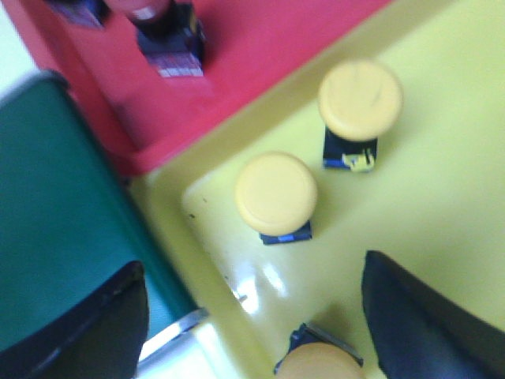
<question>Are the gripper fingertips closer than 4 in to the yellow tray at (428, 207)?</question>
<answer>No.</answer>
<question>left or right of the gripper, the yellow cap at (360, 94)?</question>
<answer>From what I can see, right.</answer>
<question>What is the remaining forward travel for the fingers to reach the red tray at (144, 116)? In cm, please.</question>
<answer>Roughly 17.9 cm.</answer>
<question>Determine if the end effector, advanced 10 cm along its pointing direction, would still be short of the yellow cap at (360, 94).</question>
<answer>No.</answer>
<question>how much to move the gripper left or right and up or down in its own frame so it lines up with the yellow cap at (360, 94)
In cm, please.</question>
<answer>Aligning the claw with the yellow cap at (360, 94) in the gripper's frame takes 4.7 cm right and 4.5 cm up.</answer>
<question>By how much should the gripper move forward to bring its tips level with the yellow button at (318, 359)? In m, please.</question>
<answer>Roughly 0.024 m ahead of the tips.</answer>
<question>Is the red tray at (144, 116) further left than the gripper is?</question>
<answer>Yes.</answer>
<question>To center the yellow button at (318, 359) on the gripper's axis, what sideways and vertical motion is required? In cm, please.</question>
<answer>It's 2.4 cm right and 5.1 cm down in the gripper's frame.</answer>
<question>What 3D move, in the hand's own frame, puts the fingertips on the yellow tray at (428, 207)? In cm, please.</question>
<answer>The fingertips will meet the yellow tray at (428, 207) after a gripper-frame move of 10.4 cm right, 2.7 cm down and 11.8 cm forward.</answer>
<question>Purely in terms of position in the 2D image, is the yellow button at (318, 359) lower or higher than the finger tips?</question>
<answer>The yellow button at (318, 359) is lower in the 2D image.</answer>
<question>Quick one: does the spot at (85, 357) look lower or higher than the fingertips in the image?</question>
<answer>In the image, the spot at (85, 357) appears lower than the fingertips.</answer>
